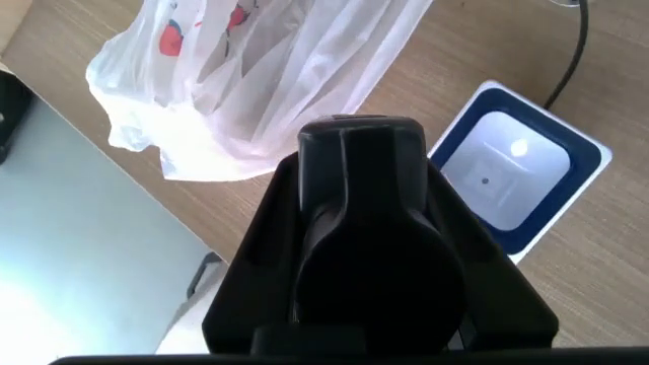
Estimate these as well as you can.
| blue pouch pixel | not in frame |
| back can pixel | not found |
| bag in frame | yes |
